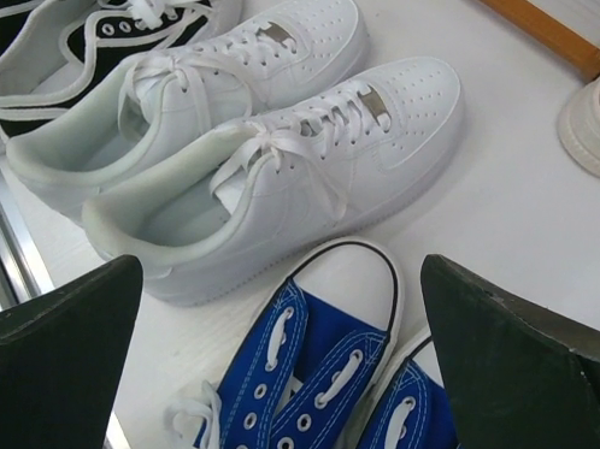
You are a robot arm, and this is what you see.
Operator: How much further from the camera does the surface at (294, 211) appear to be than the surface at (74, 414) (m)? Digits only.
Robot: 0.183
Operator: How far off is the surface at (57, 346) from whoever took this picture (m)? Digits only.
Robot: 0.095
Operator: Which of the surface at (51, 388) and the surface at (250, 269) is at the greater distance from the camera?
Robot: surface at (250, 269)
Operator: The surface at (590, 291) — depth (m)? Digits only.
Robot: 0.338
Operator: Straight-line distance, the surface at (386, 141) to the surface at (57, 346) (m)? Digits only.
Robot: 0.257
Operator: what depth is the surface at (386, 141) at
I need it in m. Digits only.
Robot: 0.315
